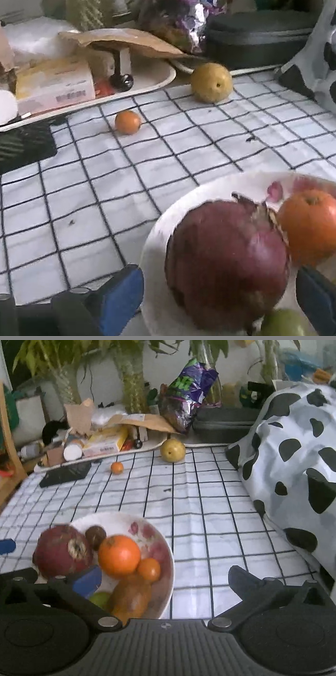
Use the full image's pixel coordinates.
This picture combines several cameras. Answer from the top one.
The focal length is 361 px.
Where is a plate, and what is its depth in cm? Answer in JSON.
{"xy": [160, 332], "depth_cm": 18.8}
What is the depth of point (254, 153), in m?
0.378
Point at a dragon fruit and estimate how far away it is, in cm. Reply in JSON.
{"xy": [228, 260], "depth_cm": 18.1}
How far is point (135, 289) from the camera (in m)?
0.127
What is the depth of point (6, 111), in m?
0.386
